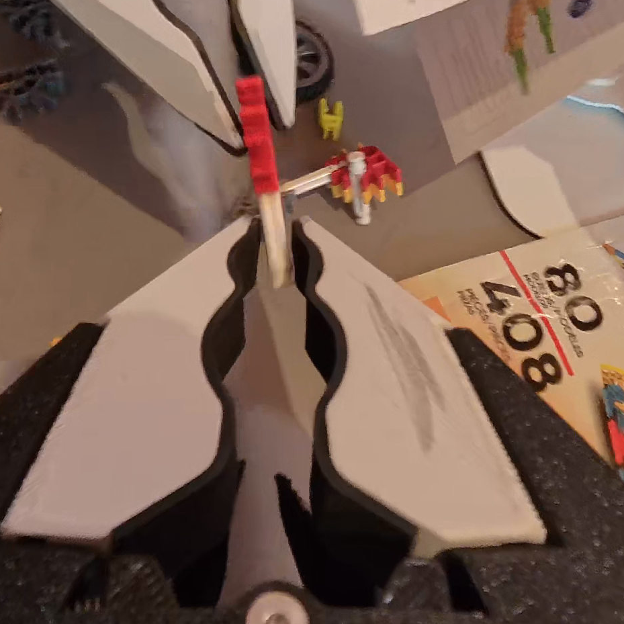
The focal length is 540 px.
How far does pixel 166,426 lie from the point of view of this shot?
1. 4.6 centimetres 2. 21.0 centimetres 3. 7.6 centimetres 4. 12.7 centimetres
3. 7.6 centimetres
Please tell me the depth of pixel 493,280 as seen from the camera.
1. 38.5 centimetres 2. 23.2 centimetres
2. 23.2 centimetres
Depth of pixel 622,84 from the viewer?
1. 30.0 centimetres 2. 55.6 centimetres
1. 30.0 centimetres
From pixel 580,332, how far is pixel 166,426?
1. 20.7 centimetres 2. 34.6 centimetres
1. 20.7 centimetres
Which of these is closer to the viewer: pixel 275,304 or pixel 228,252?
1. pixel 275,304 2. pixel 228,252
2. pixel 228,252
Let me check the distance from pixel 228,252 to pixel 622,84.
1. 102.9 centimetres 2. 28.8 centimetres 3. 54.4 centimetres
2. 28.8 centimetres
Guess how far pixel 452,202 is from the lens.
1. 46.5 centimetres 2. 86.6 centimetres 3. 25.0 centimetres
3. 25.0 centimetres
